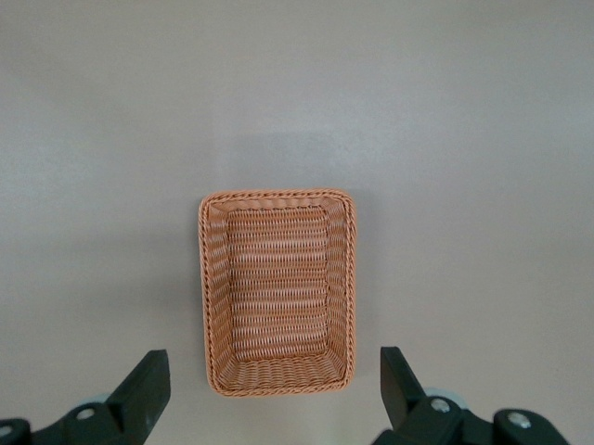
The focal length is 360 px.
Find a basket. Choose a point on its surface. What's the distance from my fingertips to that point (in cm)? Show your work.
Where the fingertips would meet: at (275, 354), depth ≈ 16.4 cm
Basket: at (277, 247), depth ≈ 61.4 cm
Forward = object depth − fingertip depth = 61.4 − 16.4 = 45.0 cm
Right of the fingertips ≈ -2.7 cm
Down from the fingertips ≈ -1.9 cm
Total distance = √(forward² + right² + down²) = √(45.0² + (-2.7)² + (-1.9)²) = 45.1 cm
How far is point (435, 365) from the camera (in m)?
0.663
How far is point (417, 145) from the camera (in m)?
0.607
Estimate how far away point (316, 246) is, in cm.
61.6
